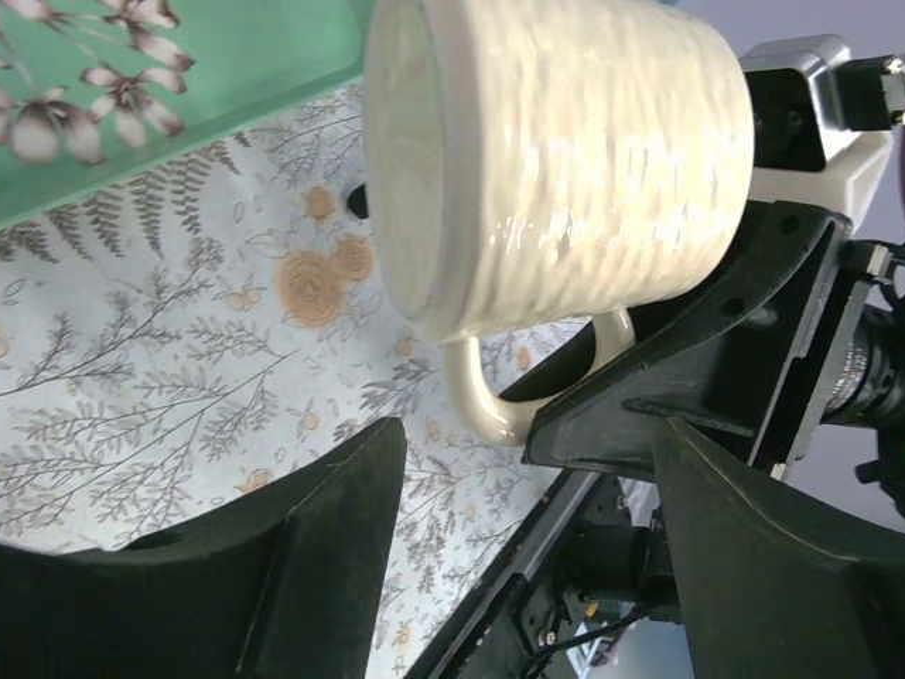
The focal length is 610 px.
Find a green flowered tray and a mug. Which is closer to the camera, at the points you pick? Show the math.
Green flowered tray: pixel (91, 85), depth: about 27.1 cm
Mug: pixel (562, 130), depth: about 12.8 cm
Compare the depths: 12.8 < 27.1
Closer to the camera: mug
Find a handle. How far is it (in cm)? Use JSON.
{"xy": [499, 418], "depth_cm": 18.2}
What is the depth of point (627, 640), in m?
0.59
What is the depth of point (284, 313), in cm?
34.1
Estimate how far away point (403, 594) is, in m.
0.38
